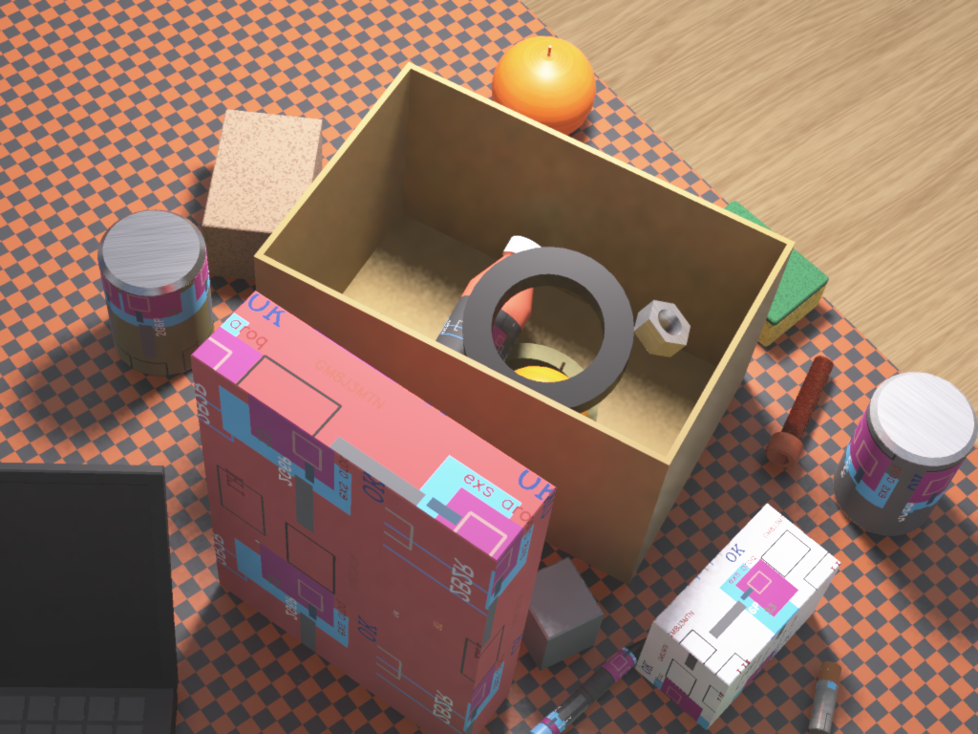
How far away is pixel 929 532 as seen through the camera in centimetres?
122.9

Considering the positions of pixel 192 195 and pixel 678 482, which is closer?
pixel 678 482

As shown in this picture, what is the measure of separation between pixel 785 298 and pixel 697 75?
4.127 feet

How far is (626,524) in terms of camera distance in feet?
3.694

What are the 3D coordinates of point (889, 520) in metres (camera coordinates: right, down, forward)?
(0.282, 0.108, 1.202)

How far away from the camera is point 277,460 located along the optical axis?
952 millimetres

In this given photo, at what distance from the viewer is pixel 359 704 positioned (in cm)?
112.5

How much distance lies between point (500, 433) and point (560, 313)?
0.210 m

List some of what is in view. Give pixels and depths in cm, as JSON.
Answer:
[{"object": "bolt", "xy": [799, 416], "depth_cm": 125.0}, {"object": "box", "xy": [366, 519], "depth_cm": 93.4}]

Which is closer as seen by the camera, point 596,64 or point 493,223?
point 493,223

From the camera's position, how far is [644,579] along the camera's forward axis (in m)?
1.191

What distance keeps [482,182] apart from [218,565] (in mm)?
344

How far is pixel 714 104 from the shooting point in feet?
8.064

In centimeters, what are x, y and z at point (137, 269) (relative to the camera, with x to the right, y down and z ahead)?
(-24.0, -6.7, 116.6)

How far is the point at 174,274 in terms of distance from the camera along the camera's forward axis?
116.6 cm

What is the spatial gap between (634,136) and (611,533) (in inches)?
15.88

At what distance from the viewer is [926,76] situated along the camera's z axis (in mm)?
2520
